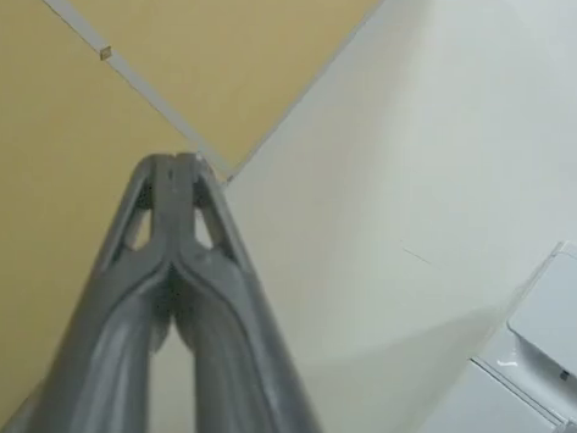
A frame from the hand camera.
measured depth of the spot at pixel (369, 67) ... 48.0in
measured depth of the spot at pixel (12, 306) ... 36.6in
measured depth of the spot at pixel (412, 190) ... 44.9in
measured depth of the spot at pixel (459, 251) ... 42.0in
measured depth of the spot at pixel (361, 222) ... 45.5in
measured depth of the spot at pixel (404, 357) ... 41.7in
camera depth of the spot at pixel (271, 237) ... 47.1in
est. distance the spot at pixel (361, 222) to the spot at pixel (404, 357) ... 9.6in
